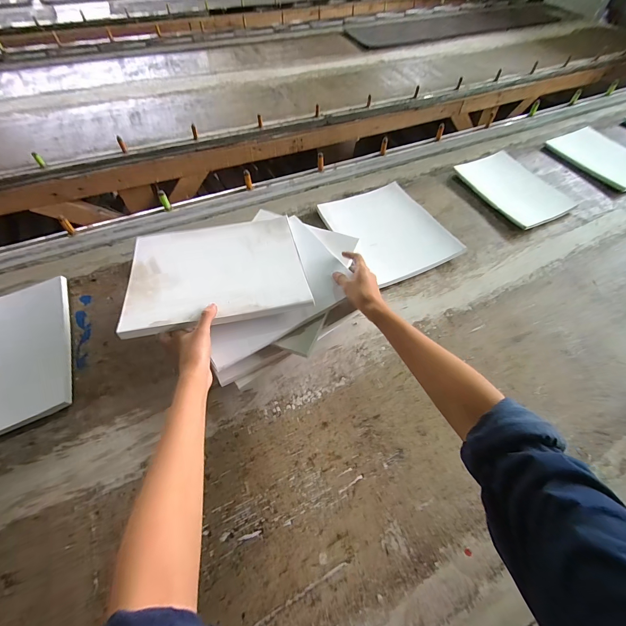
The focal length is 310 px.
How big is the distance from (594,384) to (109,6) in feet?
9.388

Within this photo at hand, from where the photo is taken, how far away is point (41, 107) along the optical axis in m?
1.133

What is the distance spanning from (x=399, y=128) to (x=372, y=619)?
1421 millimetres

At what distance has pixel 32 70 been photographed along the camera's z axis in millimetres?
1317

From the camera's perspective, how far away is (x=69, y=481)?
0.441 meters

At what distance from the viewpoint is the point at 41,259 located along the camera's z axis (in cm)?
66.4

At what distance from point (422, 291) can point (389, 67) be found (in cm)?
132.4

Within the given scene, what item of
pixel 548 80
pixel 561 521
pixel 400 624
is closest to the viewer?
pixel 561 521

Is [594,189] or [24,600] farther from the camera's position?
[594,189]

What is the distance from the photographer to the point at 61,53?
1.395 metres

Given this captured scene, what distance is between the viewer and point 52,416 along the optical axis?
0.482 meters

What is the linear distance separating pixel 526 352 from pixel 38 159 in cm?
127.9

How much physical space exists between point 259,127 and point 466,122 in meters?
0.946

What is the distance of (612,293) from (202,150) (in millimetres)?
1154

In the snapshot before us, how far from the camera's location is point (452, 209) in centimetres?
74.3

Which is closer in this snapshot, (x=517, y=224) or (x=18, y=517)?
(x=18, y=517)

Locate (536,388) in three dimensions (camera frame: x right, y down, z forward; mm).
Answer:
(373, 126, 490)

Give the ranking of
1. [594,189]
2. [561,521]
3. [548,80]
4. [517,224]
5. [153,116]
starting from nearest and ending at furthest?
[561,521], [517,224], [594,189], [153,116], [548,80]

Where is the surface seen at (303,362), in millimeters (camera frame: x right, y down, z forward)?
(-15, 85, 532)

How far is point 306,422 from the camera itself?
1.568ft

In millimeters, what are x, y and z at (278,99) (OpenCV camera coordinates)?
(-132, -840, 1182)

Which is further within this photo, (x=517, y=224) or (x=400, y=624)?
(x=517, y=224)

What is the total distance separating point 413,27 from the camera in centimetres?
162.7
